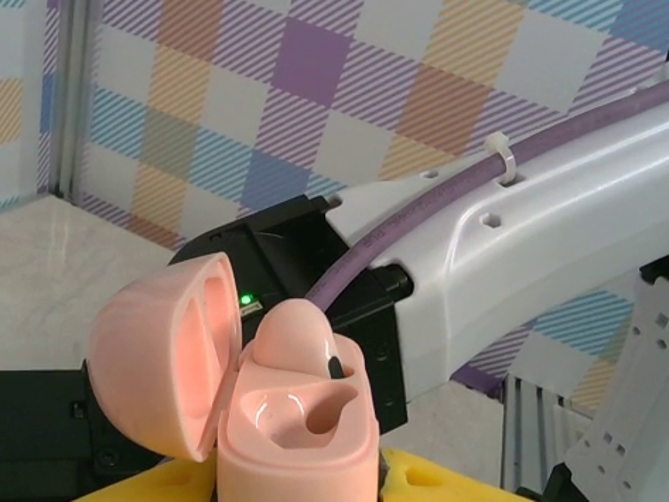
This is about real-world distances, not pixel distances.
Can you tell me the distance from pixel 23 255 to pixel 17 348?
0.584 feet

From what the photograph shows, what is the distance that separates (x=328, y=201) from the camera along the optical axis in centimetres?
19.5

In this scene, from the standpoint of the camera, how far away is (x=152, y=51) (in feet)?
2.520

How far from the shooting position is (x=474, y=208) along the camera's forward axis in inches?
6.93

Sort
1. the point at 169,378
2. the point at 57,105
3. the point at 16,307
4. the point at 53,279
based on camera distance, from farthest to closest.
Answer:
the point at 57,105 → the point at 53,279 → the point at 16,307 → the point at 169,378

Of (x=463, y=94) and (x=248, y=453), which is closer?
(x=248, y=453)

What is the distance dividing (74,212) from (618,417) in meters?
0.722

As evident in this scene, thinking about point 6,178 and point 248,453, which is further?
point 6,178

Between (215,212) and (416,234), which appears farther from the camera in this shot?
(215,212)

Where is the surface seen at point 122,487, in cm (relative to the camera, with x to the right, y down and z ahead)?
(-2.9, 3.2, 7.3)

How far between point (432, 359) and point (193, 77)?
690 mm

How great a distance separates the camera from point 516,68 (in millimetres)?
652

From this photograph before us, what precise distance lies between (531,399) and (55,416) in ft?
2.262

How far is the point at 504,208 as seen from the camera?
0.177 m

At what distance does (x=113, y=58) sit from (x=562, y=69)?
1.948 ft

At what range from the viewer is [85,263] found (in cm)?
68.7

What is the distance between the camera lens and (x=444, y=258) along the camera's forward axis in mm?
164

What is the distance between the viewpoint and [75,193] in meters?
0.873

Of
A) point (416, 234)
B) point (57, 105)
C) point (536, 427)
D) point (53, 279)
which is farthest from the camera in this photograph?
point (57, 105)

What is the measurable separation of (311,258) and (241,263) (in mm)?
22

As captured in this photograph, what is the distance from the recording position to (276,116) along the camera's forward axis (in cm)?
75.1

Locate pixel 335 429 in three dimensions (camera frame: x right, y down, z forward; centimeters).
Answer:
(0.0, 2.4, 7.5)

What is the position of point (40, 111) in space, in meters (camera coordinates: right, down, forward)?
(-0.426, -0.203, 0.780)
